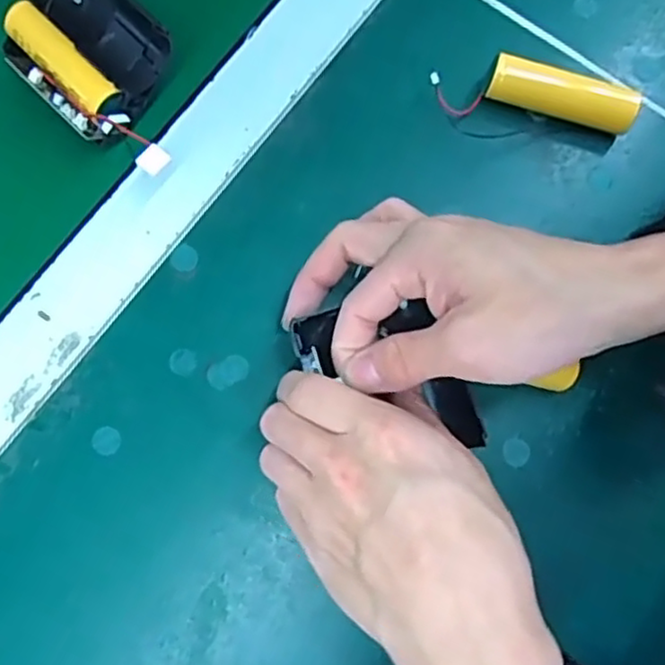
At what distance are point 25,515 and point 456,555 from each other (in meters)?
0.20

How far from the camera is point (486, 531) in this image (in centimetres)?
24.3

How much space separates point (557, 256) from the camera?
10.00 inches

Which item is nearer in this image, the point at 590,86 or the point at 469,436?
the point at 469,436

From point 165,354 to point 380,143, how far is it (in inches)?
6.29

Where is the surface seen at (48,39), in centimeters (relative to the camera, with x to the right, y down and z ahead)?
(-14.0, -14.4, 33.0)

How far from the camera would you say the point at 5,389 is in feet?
1.03

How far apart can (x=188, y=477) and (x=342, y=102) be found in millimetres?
210

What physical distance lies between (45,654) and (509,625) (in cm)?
20.2

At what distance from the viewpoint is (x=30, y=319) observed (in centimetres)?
32.2

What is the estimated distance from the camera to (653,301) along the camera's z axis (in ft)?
0.81

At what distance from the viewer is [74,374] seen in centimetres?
32.1

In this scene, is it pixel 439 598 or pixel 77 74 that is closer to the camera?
pixel 439 598

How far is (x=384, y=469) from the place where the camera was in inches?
10.07

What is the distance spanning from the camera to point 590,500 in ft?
1.09

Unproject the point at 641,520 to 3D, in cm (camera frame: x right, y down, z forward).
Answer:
(14.3, 8.7, 33.1)

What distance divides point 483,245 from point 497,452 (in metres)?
0.12

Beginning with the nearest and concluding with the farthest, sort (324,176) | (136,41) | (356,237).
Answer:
(356,237) < (136,41) < (324,176)

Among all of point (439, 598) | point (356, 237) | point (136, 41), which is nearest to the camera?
point (439, 598)

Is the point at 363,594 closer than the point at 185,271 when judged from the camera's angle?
Yes

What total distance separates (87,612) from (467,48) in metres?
0.34

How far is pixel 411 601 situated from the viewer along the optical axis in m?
0.24

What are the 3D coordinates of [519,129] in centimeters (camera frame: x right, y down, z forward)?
(9.4, -10.3, 36.0)
